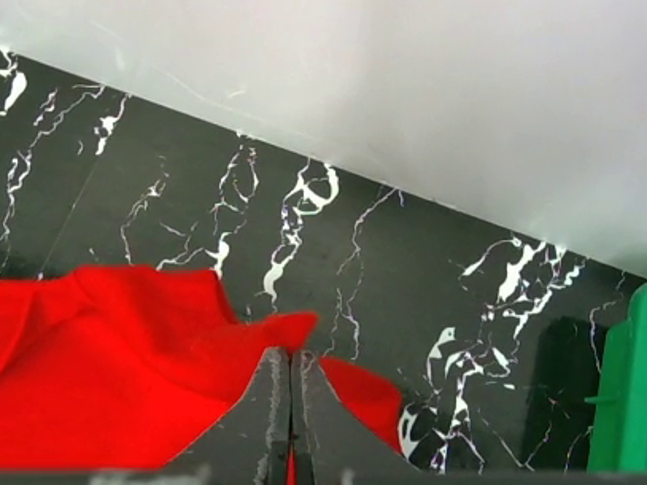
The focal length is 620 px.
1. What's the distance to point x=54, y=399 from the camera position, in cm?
~32.8cm
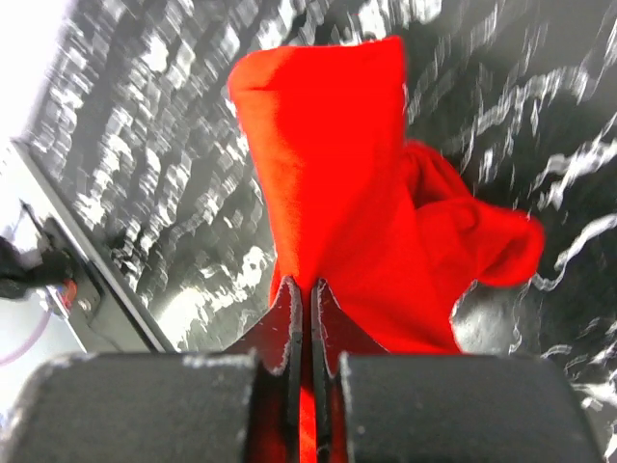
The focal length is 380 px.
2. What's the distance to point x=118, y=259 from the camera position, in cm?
~56.3cm
